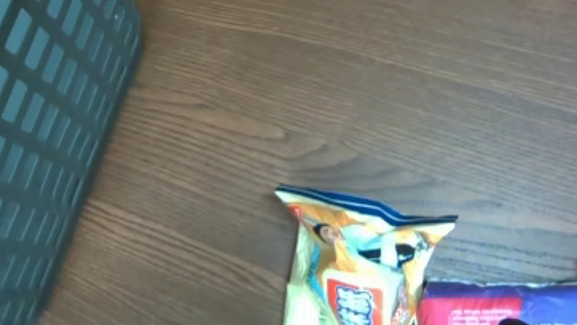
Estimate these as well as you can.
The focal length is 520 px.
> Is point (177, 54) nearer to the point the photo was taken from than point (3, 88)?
No
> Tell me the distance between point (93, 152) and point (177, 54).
133 mm
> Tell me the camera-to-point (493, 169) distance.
459 mm
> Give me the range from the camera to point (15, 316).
379 mm
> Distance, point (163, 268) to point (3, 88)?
228 mm
